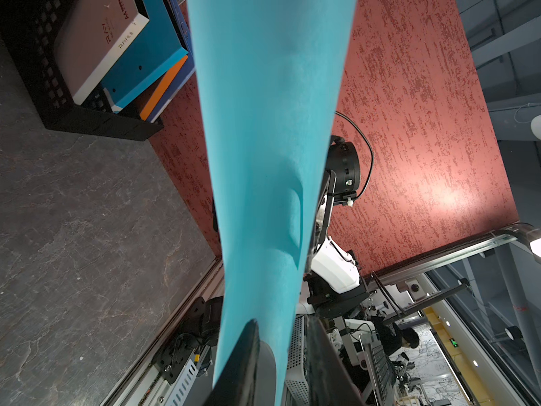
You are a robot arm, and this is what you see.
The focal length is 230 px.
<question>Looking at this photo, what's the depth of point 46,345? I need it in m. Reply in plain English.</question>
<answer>Seen from the camera, point 46,345 lies at a depth of 0.370 m.</answer>
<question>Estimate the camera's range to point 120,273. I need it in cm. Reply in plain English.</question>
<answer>Point 120,273 is at a depth of 51.3 cm.</answer>
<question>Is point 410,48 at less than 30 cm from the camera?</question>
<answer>No</answer>
